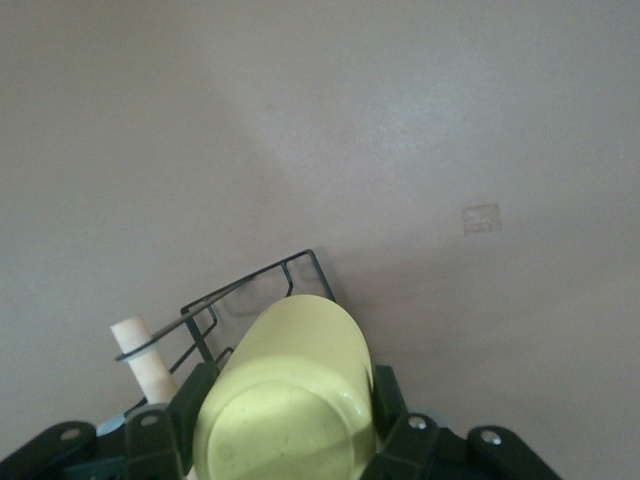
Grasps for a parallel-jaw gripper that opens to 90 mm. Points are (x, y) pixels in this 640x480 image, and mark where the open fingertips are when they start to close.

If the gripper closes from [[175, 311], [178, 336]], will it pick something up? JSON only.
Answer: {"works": true}

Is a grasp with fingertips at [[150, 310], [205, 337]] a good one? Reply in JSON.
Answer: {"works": true}

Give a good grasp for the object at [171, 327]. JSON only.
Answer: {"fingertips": [[179, 302], [198, 328]]}

